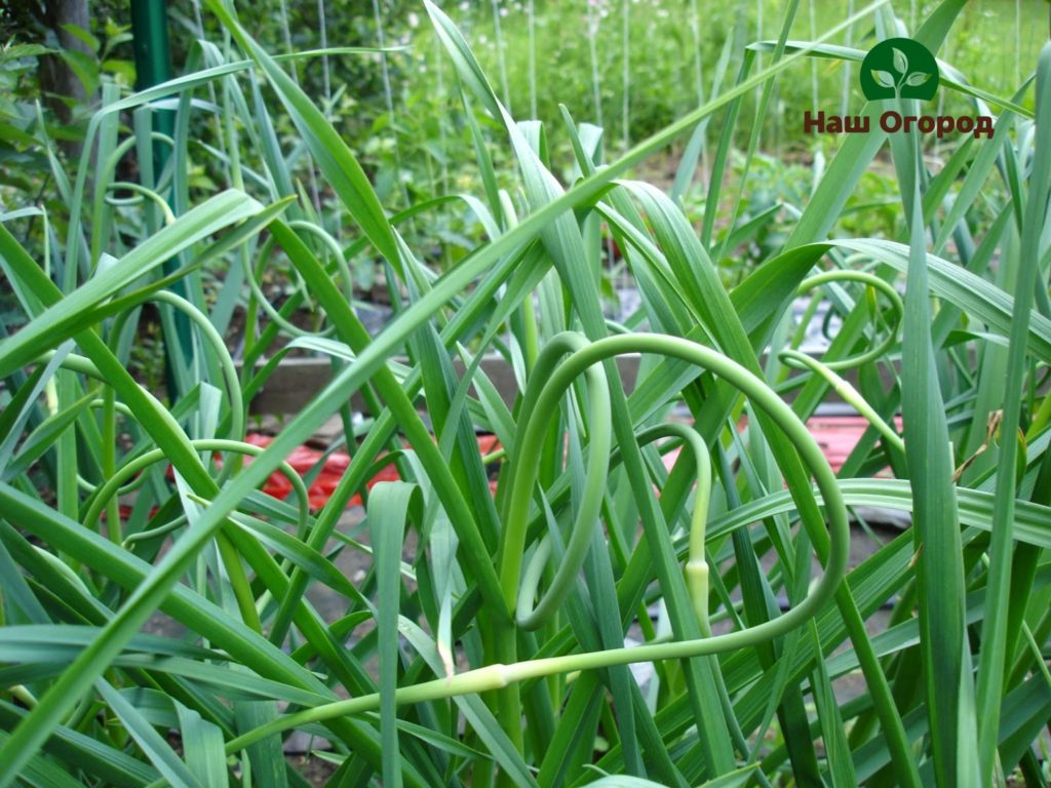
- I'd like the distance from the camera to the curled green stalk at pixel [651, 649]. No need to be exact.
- About 47 centimeters
